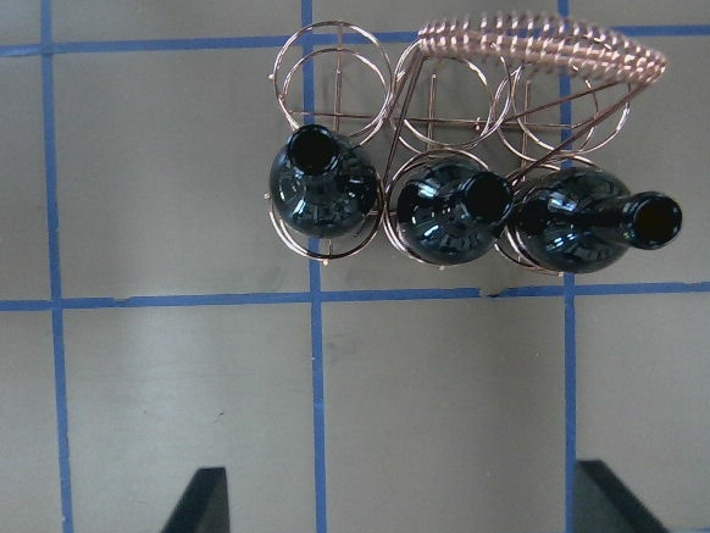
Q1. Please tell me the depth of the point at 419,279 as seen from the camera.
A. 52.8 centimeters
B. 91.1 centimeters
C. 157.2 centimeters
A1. A

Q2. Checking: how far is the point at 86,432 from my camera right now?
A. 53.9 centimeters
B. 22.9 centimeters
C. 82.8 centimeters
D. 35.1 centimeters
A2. A

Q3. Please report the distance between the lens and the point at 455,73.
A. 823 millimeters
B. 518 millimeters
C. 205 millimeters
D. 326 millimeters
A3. B

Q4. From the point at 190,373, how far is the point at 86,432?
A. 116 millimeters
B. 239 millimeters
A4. A

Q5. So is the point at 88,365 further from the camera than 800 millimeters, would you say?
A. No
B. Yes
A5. A

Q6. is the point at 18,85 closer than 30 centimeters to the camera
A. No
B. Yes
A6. A

